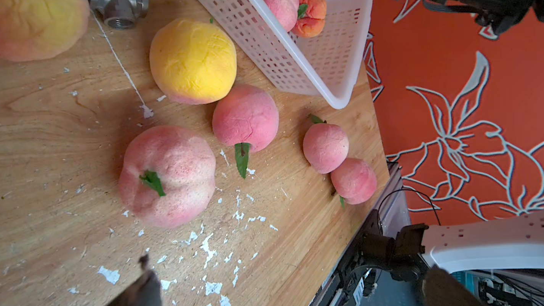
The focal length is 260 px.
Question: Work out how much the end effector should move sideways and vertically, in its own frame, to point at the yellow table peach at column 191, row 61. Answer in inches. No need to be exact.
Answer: 3 inches left, 2 inches up

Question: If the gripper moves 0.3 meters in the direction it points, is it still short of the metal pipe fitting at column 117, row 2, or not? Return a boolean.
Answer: False

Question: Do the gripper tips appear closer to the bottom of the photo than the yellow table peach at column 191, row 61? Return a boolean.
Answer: True

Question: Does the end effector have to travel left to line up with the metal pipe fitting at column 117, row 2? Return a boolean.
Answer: True

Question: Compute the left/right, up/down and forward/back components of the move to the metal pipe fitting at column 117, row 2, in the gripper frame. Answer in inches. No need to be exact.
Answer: 5 inches left, 3 inches up, 6 inches forward

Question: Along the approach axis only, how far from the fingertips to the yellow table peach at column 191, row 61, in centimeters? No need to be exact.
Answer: ~15 centimeters

